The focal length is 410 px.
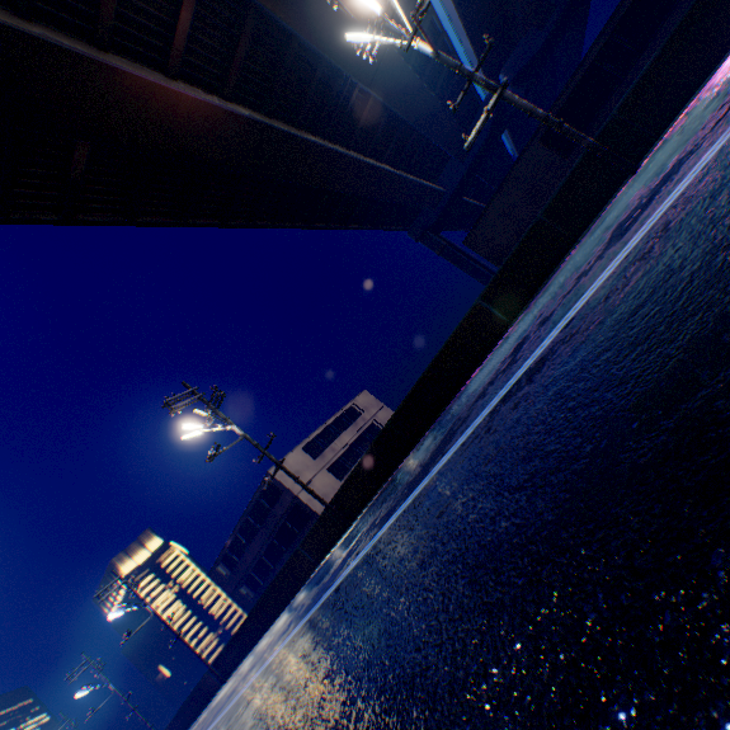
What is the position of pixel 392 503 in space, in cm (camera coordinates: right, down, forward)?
(58, 284, 836)

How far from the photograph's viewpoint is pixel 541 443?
2611 mm

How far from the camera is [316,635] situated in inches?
220

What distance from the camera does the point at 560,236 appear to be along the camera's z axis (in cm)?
1120

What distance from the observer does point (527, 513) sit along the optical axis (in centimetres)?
208

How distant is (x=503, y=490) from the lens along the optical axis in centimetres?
266

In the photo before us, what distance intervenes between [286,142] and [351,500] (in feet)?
52.5

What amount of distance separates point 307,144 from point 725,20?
15487mm

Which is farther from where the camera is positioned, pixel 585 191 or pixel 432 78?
pixel 432 78

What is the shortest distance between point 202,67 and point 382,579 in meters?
17.4

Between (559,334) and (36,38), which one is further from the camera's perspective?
(36,38)

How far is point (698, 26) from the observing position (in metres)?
8.96

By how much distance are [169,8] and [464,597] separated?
56.3 ft

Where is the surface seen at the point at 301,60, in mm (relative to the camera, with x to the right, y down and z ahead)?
(-2836, -13666, 18093)

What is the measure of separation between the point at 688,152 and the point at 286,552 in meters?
36.8

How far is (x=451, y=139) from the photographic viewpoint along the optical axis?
35.4 m

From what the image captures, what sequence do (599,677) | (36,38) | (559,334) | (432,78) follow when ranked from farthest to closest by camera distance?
1. (432,78)
2. (36,38)
3. (559,334)
4. (599,677)

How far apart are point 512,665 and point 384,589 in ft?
8.86

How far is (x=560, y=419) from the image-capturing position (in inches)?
102

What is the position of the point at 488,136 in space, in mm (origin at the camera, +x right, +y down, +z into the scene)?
(12814, -23734, 41821)

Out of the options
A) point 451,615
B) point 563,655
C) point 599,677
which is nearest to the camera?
point 599,677

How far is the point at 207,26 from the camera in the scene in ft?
45.2

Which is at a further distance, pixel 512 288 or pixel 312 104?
pixel 312 104
